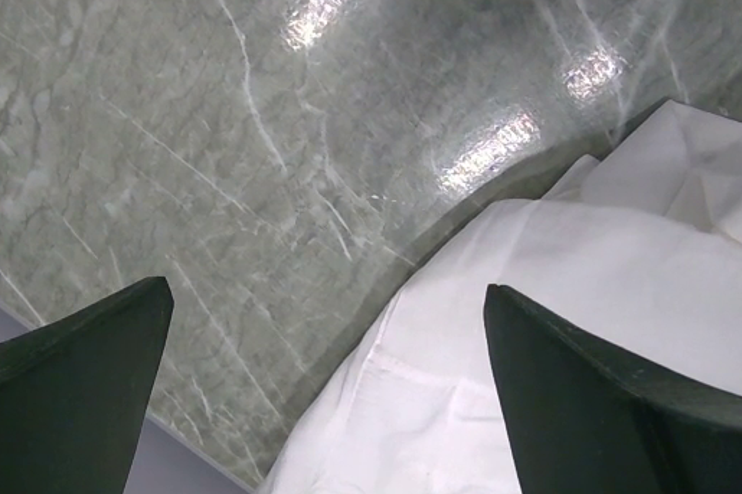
The Euclidean distance from the gripper fingertips to the white cloth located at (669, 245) is 13 centimetres.
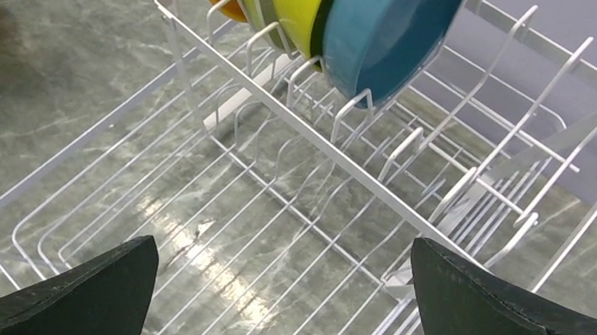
The Euclidean distance from the gripper fingertips to the round blue plastic bowl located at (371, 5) is 13 centimetres.
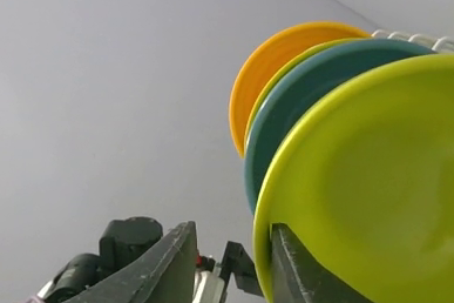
The Euclidean distance from the gripper fingertips to the end lime-green bowl located at (431, 182) is 9 centimetres.
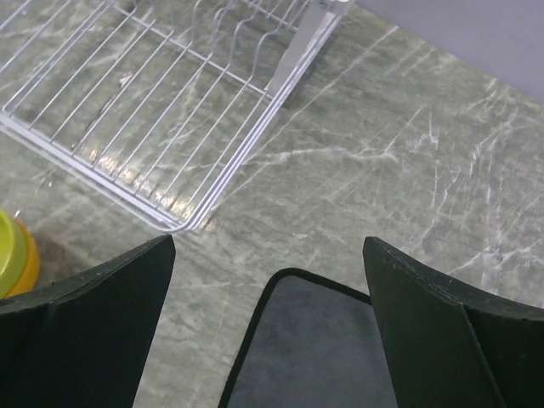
The Euclidean distance from the gripper fingertips to the end lime-green bowl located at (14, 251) is 28 centimetres.
